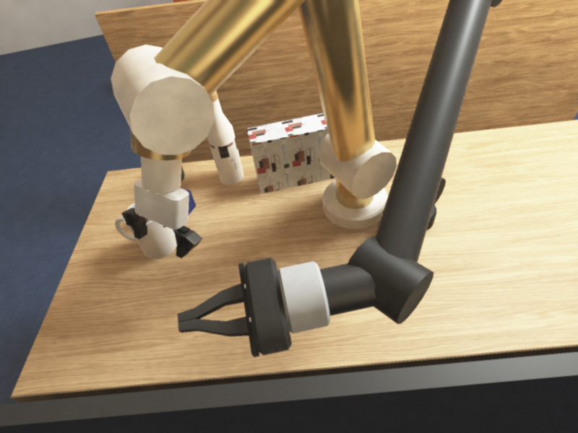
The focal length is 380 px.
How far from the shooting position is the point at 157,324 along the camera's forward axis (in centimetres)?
67.7

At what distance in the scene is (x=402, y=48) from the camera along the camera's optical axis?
1.161 m

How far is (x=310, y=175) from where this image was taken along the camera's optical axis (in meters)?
0.877

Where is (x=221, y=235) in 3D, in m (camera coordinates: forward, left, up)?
(0.809, 0.145, -0.041)

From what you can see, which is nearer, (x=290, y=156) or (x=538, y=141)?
(x=290, y=156)

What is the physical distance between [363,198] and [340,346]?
0.292 metres

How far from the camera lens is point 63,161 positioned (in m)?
2.257

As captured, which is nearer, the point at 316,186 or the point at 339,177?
the point at 339,177

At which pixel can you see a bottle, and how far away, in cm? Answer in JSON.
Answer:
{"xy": [224, 146], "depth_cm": 83.8}

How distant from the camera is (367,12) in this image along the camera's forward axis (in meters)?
1.079

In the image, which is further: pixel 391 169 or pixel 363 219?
pixel 363 219

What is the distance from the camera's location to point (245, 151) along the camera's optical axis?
141.1 cm

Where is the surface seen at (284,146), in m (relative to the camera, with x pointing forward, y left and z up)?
(0.802, 0.010, 0.150)

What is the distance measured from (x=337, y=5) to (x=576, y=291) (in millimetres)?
610

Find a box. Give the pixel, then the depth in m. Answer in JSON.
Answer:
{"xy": [288, 153], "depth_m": 0.818}

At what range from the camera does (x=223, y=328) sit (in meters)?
0.377

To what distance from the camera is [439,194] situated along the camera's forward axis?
2.364 ft

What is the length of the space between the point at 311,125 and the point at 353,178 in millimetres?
197

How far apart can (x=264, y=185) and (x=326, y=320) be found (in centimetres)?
53.7
